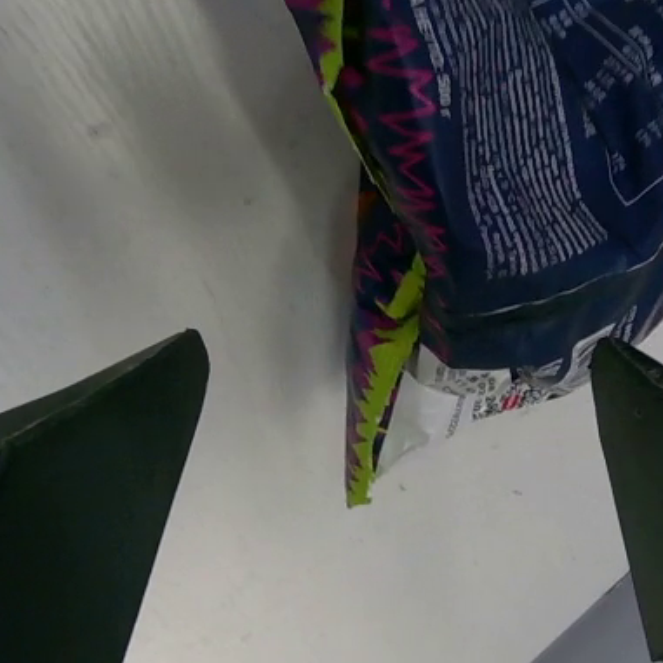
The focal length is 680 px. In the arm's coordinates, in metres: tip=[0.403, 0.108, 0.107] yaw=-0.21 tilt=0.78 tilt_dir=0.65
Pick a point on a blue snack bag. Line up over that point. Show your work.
Blue snack bag: pixel (554, 68)
Where the gripper would land: (257, 248)
Offset right in the image: about 0.056 m
Offset up in the image: about 0.057 m
Image right, in the arm's axes = (cos(yaw), sin(yaw)) = (cos(-0.21), sin(-0.21)) = (0.978, -0.208)
Image up, in the arm's axes = (-sin(yaw), cos(yaw)) = (0.208, 0.978)
Move = offset right * image right + offset up * image up = 0.056 * (0.978, -0.208) + 0.057 * (0.208, 0.978) = (0.067, 0.044) m
Goal = tip + move = (0.403, 0.108) + (0.067, 0.044) = (0.470, 0.152) m
Length of the move = sqrt(0.067^2 + 0.044^2) = 0.080 m
Already lined up (within 0.02 m)? 0.080 >= 0.02, so no
